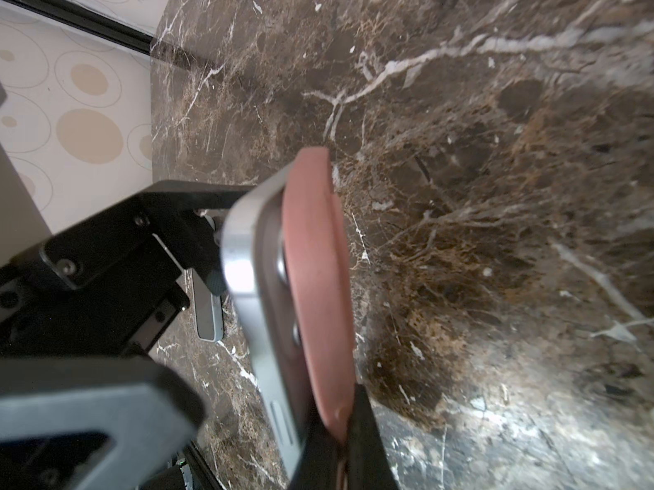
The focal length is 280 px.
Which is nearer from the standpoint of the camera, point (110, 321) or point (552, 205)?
point (552, 205)

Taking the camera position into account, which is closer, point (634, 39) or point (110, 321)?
point (634, 39)

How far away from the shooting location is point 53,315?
11.0 centimetres

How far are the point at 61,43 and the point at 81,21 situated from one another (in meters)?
0.06

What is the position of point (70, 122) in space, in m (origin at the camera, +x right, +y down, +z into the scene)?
(-0.519, -0.232, 0.592)

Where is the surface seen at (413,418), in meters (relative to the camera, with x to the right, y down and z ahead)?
(0.049, 0.090, 0.153)

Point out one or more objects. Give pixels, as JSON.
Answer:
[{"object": "case", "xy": [317, 262]}]

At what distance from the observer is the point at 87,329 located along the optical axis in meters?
0.12

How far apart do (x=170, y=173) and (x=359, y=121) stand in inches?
18.07

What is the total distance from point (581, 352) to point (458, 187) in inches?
3.08

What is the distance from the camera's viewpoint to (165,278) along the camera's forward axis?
0.15m

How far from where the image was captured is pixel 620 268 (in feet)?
0.30

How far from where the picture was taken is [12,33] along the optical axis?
542 mm

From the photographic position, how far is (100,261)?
0.399 feet

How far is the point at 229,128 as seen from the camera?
328 millimetres

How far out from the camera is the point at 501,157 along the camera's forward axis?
117 millimetres

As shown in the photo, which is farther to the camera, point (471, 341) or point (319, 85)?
point (319, 85)

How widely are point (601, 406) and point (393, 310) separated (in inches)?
3.61
